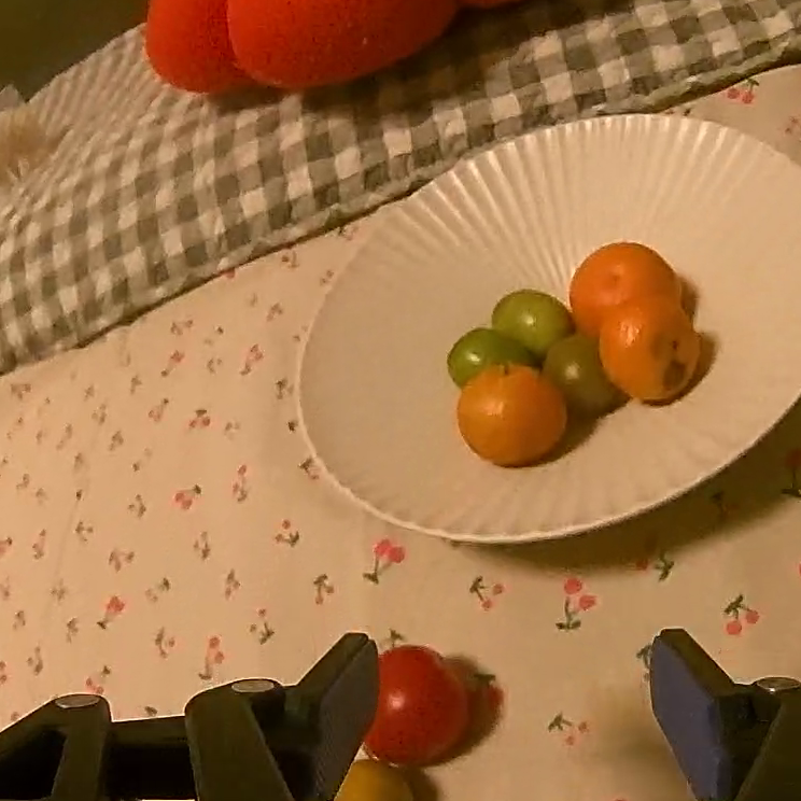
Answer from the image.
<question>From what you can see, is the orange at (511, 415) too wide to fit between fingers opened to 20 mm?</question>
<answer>Yes</answer>
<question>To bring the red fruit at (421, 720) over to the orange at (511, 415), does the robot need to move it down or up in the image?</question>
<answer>up</answer>
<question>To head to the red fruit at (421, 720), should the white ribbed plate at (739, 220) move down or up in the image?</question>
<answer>down</answer>
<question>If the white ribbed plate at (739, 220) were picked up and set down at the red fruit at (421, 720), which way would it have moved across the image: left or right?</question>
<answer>left</answer>
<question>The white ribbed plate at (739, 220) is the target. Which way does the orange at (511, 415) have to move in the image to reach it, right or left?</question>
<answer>right</answer>
